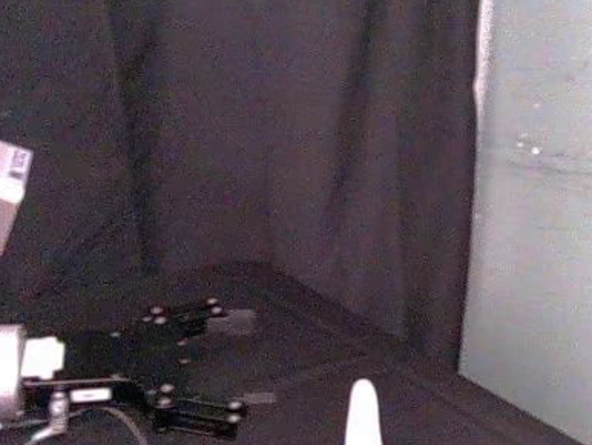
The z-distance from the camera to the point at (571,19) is 0.76 metres.
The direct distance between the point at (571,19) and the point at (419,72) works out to 0.21 metres.
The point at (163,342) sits 0.41 metres from the camera.
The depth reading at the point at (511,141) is 0.86 metres.
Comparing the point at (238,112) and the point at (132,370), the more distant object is the point at (238,112).
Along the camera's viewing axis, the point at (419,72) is 0.87 metres out.
